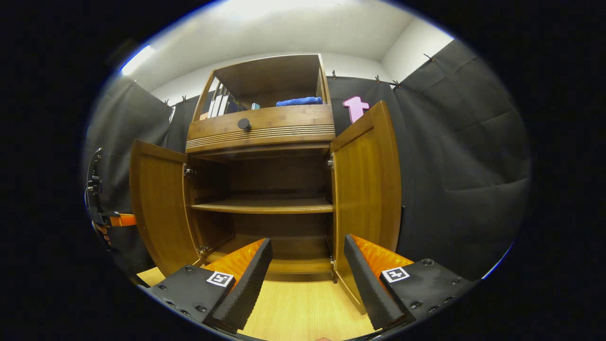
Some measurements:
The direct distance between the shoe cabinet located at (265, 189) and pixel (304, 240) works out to 16 in.
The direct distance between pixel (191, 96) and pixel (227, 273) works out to 59 in.
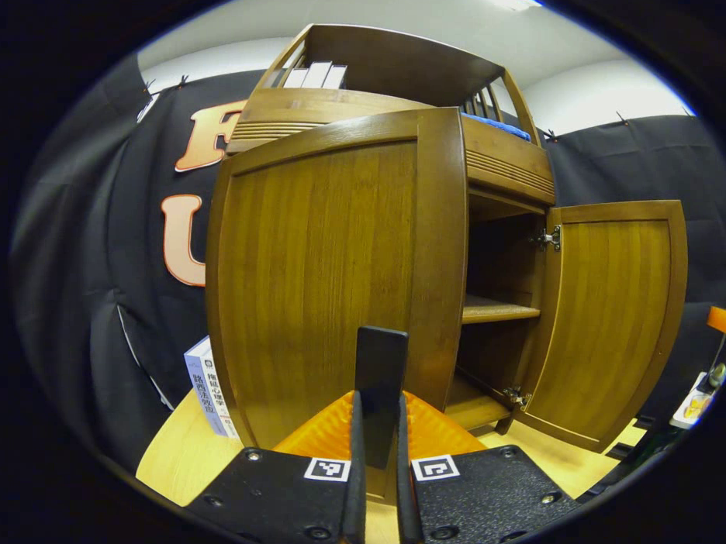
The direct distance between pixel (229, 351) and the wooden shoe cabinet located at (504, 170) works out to 20 in.
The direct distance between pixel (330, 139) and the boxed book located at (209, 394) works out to 21 in.
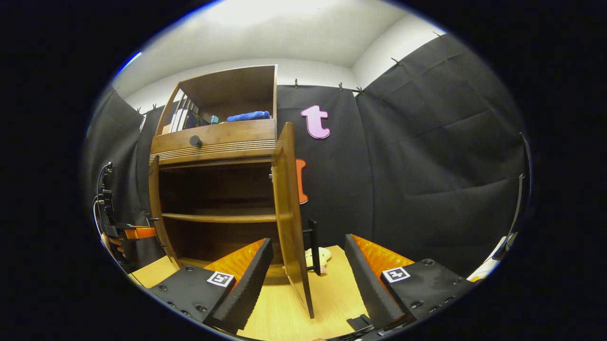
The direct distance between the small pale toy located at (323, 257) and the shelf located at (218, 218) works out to 23 in.
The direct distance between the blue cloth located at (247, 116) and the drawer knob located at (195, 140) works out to 9 in.
